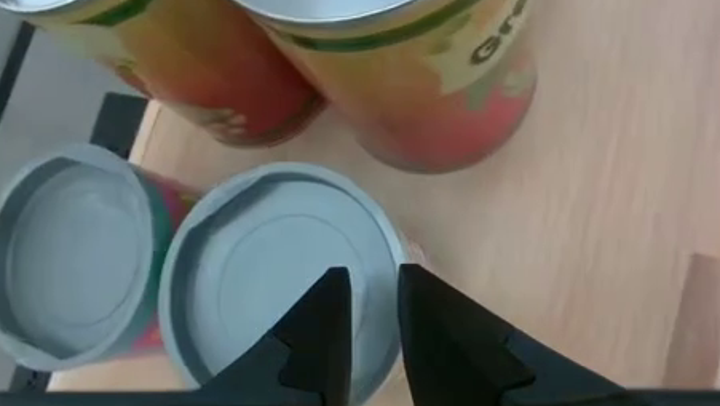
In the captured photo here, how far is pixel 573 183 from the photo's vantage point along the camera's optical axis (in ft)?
0.546

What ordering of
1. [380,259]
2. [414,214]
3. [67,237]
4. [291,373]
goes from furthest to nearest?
[414,214]
[67,237]
[380,259]
[291,373]

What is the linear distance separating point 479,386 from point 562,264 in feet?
0.355

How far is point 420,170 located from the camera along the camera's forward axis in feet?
0.577

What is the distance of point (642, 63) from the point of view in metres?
0.168

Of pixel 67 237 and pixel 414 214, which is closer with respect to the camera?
pixel 67 237

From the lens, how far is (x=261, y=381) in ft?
0.197

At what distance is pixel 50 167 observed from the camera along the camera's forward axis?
15.3cm

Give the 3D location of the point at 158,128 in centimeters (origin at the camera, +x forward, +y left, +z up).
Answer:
(21.7, 8.7, 3.2)

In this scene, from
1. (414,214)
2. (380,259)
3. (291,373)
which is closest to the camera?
(291,373)

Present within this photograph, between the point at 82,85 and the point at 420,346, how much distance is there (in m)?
1.508

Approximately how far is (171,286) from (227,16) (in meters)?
0.071

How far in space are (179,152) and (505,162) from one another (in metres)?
0.129

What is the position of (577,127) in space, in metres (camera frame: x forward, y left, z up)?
(0.170, -0.069, 0.024)

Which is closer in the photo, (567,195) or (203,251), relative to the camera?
(203,251)

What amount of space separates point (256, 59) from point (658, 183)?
126 mm

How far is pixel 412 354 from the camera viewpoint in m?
0.094

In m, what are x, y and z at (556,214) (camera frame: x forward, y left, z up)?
(0.166, -0.061, -0.004)

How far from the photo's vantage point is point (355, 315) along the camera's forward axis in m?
0.121

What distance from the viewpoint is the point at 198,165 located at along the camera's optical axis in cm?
20.7

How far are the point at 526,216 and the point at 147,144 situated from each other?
0.155 meters

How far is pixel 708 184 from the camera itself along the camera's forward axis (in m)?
0.157

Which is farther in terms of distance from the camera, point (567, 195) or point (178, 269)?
point (567, 195)
